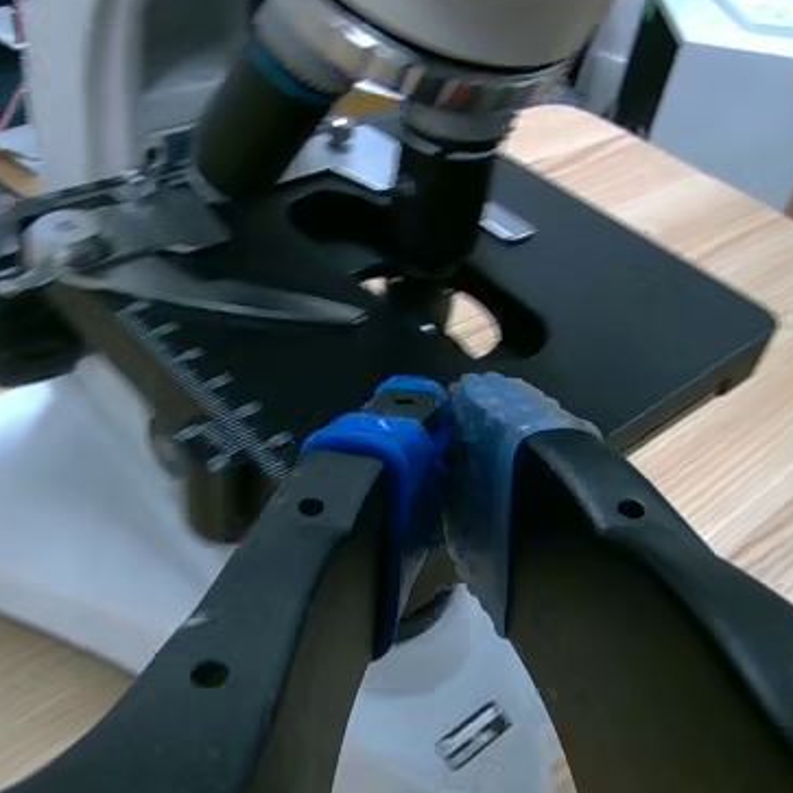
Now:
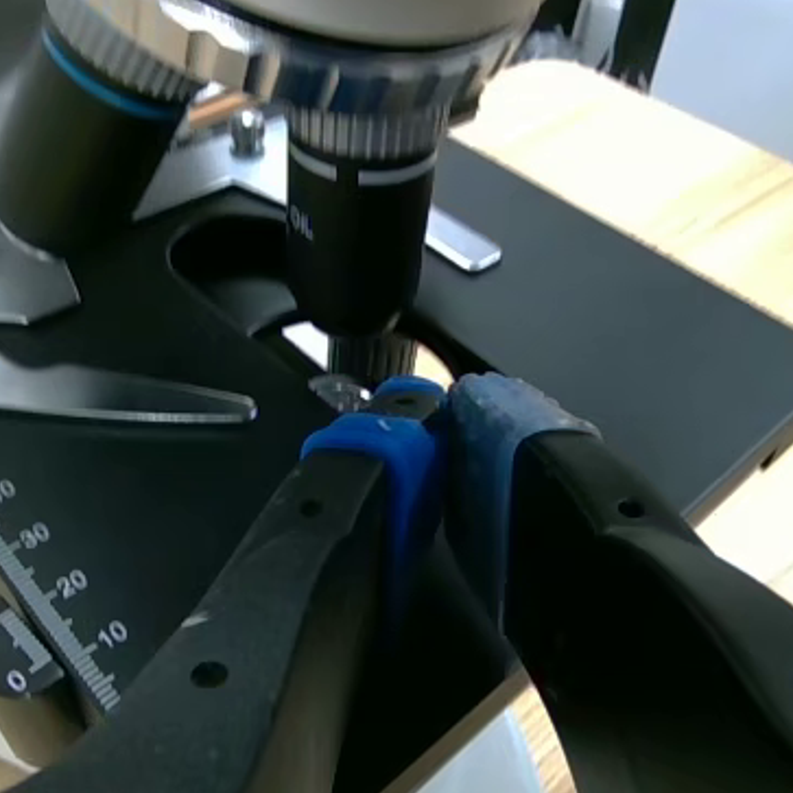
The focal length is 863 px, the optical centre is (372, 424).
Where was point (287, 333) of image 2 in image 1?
[366, 283]
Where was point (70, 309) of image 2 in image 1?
[224, 244]
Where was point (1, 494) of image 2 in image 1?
[193, 355]
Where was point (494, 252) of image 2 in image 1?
[531, 229]
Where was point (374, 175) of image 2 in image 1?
[458, 154]
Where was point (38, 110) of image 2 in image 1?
[239, 96]
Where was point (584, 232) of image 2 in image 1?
[594, 222]
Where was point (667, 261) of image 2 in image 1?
[656, 245]
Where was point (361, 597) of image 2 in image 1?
on the gripper
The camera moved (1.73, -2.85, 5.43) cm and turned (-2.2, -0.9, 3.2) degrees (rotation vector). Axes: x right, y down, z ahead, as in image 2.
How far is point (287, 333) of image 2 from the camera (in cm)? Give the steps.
Same point in image 1: (366, 283)
Lens distortion: small
Without the rotation = (366, 283) rotated by (2.2, 0.9, -3.2) degrees = (371, 249)
Parallax in x = 371 − 287 = 84 px
Pixels from centre = 371 − 372 = -1 px
Depth = (focal length × move right − pixels from centre × move ahead) / parallax = (863 × 1.73 − (-1) × 5.43) / 84 = (1492.99 − (-5.43)) / 84 = 1498.42 / 84 = 17.8 cm
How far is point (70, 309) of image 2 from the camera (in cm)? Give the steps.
Same point in image 1: (224, 244)
Lens distortion: small
Without the rotation = (224, 244) rotated by (2.2, 0.9, -3.2) degrees = (226, 218)
Parallax in x = 226 − 70 = 156 px
Pixels from centre = 226 − 372 = -146 px
Depth = (focal length × move right − pixels from centre × move ahead) / parallax = (863 × 1.73 − (-146) × 5.43) / 156 = (1492.99 − (-792.78)) / 156 = 2285.77 / 156 = 14.7 cm
